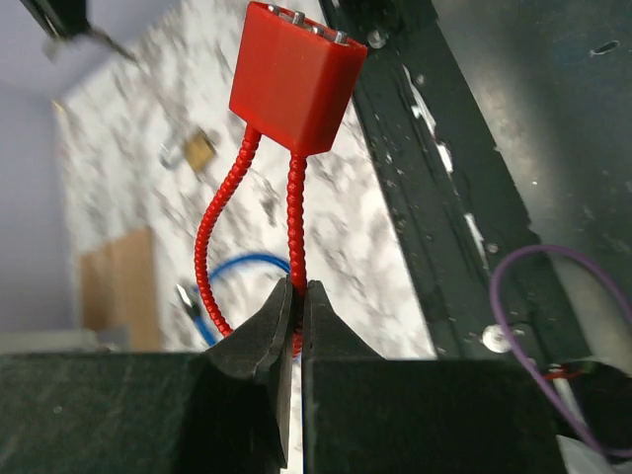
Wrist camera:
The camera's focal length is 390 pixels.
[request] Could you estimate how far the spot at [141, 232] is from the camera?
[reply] about 0.73 m
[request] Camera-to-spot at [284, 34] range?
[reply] about 0.09 m
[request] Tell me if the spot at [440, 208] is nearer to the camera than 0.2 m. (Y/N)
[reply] N
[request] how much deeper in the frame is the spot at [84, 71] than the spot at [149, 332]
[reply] about 0.24 m
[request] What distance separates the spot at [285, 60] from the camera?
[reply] about 0.10 m
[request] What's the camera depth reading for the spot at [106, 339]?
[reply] about 0.72 m
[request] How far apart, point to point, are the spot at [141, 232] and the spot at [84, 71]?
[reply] about 0.49 m
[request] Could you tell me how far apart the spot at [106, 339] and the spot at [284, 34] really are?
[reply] about 0.78 m
